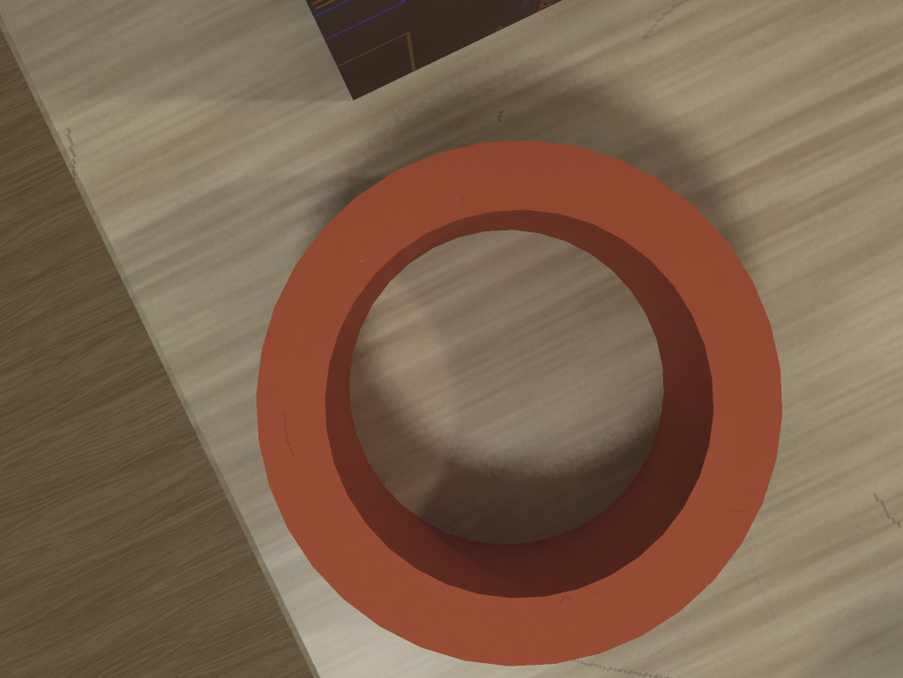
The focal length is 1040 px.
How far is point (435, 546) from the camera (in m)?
0.23
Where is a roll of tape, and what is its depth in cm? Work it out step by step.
Pixel: (590, 561)
Opposite edges: (402, 638), (636, 169)
Size in pixels = sqrt((636 - 402)^2 + (638 - 169)^2) = 524 px
Physical size ≈ 10.2 cm
Depth = focal length * physical size / size in pixels = 1040 * 10.2 / 524 = 20.2 cm
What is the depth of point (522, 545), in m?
0.25
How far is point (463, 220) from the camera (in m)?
0.21
